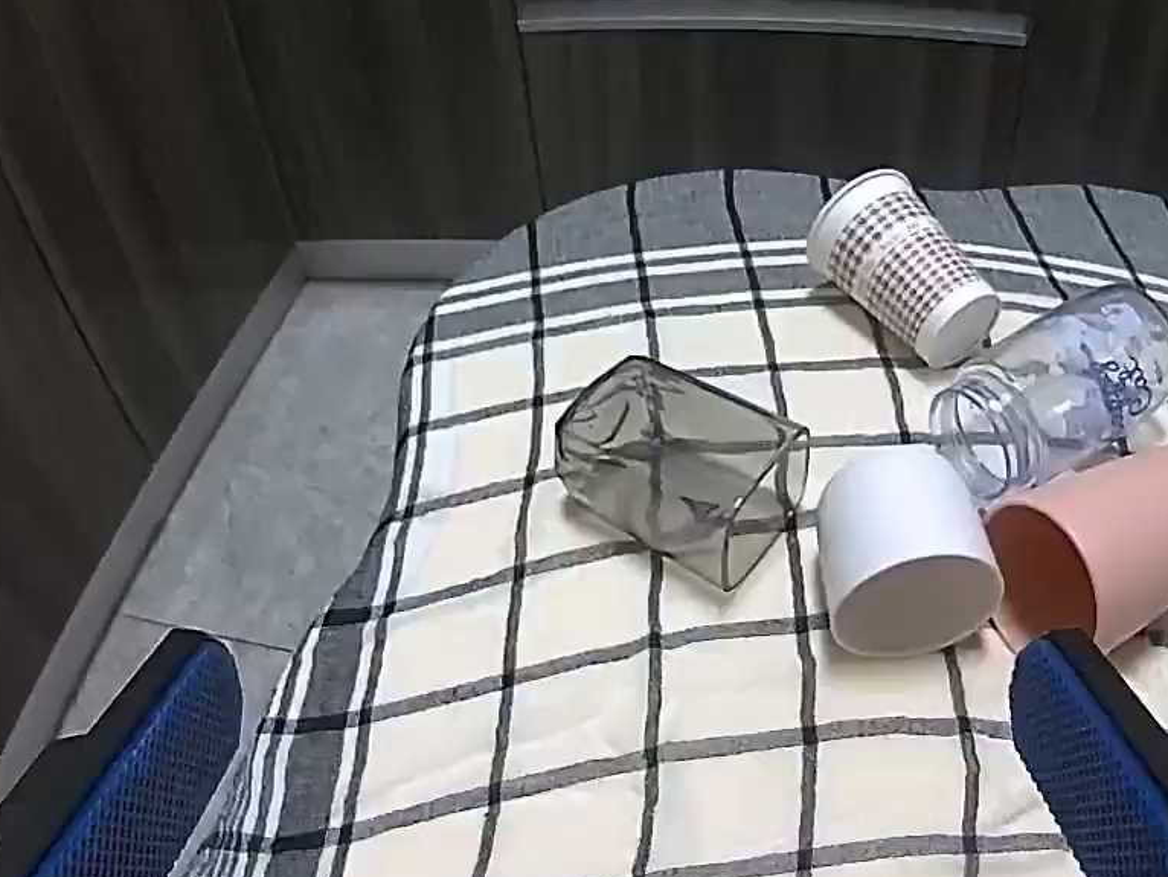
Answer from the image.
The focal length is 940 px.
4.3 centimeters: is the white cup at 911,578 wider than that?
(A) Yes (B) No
A
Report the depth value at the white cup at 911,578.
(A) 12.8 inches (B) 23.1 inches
A
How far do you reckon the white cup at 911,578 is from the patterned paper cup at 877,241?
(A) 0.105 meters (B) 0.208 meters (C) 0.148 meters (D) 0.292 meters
B
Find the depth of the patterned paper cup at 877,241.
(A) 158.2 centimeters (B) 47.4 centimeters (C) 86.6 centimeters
B
